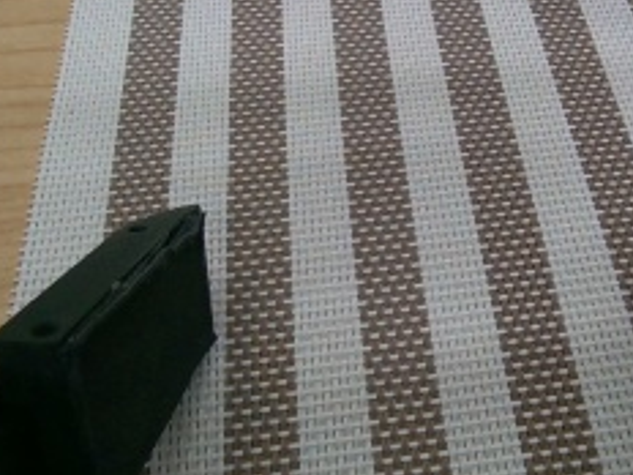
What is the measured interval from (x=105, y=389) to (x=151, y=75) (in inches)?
3.24

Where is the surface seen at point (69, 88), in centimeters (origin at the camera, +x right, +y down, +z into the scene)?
(-5.1, -3.2, 13.3)

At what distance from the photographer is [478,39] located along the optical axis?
0.407ft

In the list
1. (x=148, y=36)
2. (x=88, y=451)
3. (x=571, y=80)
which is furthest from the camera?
(x=148, y=36)

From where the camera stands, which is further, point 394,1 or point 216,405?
point 394,1

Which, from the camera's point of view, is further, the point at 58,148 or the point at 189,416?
the point at 58,148

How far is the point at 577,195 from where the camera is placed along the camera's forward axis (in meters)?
0.105

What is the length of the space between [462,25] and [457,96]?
2.0 cm

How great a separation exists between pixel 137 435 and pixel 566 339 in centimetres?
6.5

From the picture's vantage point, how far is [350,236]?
0.355 feet

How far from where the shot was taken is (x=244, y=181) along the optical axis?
11.6 cm

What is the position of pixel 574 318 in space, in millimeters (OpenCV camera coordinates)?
(43, 14, 95)

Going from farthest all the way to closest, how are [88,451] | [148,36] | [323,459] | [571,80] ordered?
1. [148,36]
2. [571,80]
3. [323,459]
4. [88,451]

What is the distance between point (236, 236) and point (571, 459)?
0.068 metres

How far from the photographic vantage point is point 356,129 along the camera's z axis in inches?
4.65

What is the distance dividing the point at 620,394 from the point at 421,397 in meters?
0.032

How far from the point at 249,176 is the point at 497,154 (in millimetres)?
48

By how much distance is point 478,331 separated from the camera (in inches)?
3.82

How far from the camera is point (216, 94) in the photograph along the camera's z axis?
127 millimetres

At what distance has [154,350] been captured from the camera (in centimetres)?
7.6

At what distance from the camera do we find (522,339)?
3.75 inches

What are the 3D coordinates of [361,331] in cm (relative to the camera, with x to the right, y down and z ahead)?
(0.8, 1.6, 10.0)

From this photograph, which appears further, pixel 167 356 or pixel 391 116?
pixel 391 116
